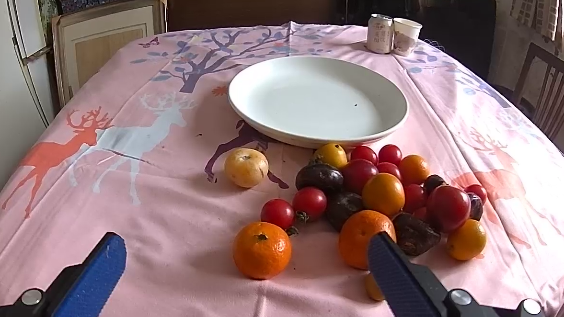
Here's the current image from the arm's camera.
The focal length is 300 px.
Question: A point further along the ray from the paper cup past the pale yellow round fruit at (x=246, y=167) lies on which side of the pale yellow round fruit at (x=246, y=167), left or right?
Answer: left

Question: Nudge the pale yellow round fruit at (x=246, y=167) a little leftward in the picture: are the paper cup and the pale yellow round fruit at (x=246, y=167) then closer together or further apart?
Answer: further apart

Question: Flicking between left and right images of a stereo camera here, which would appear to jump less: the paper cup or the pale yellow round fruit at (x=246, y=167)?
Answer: the paper cup

